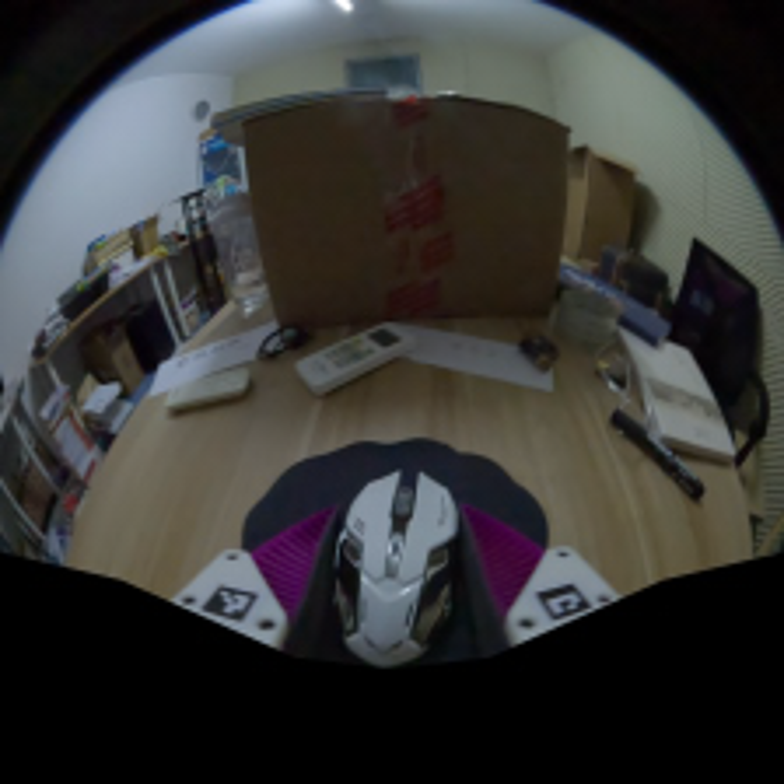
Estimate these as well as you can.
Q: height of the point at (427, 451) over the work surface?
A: 0.0 inches.
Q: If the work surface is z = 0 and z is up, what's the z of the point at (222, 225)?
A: 6.7 inches.
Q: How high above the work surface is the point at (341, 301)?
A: 1.6 inches.
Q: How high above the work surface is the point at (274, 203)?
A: 7.3 inches.
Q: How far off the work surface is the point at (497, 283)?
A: 2.2 inches.
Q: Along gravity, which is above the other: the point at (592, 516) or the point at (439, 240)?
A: The point at (439, 240).
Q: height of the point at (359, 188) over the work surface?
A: 7.4 inches.
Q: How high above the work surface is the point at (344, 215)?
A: 6.1 inches.
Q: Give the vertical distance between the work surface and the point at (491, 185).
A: 7.6 inches.
